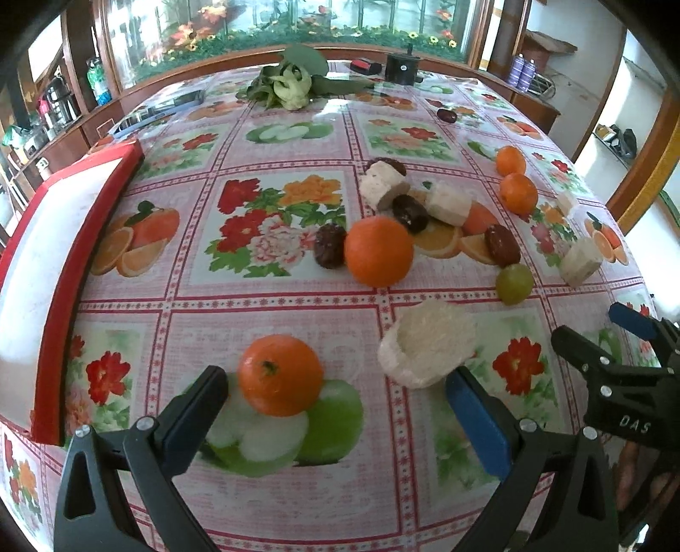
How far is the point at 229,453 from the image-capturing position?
9.3 centimetres

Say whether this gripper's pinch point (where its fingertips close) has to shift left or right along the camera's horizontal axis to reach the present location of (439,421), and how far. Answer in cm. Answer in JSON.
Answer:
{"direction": "right", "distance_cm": 4.8}

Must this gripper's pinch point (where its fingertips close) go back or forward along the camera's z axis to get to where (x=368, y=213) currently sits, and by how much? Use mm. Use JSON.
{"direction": "forward", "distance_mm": 35}

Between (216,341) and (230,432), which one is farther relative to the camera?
(216,341)

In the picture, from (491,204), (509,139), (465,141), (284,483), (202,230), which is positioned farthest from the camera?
(509,139)

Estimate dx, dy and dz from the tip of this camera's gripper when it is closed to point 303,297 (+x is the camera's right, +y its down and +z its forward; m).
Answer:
(-0.017, -0.032, 0.003)

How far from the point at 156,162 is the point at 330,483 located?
31.1 centimetres

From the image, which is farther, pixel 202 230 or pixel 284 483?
pixel 202 230

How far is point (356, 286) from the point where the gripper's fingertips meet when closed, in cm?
4.0

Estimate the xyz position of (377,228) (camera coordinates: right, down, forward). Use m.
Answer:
(0.019, -0.030, 0.120)

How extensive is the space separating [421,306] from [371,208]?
90 mm

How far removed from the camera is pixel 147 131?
0.834ft

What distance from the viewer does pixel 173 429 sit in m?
0.064

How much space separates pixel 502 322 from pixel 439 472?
0.301 ft

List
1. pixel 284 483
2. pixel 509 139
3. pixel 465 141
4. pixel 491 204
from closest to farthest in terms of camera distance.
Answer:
1. pixel 284 483
2. pixel 491 204
3. pixel 465 141
4. pixel 509 139

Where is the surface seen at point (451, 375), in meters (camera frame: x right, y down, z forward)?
(0.050, 0.036, 0.103)

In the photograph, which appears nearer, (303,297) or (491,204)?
(303,297)

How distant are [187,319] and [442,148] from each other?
267 millimetres

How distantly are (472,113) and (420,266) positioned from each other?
0.354 meters

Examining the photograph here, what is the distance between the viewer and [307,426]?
0.102 meters

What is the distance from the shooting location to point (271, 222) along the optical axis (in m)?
0.159

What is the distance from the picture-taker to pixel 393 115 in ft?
0.841

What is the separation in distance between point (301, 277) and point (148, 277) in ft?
0.332

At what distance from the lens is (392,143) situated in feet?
0.709

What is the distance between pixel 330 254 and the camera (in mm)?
134

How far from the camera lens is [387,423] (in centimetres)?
10.4

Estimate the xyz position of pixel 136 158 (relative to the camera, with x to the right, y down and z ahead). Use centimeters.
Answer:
(-20.9, -14.0, 18.6)
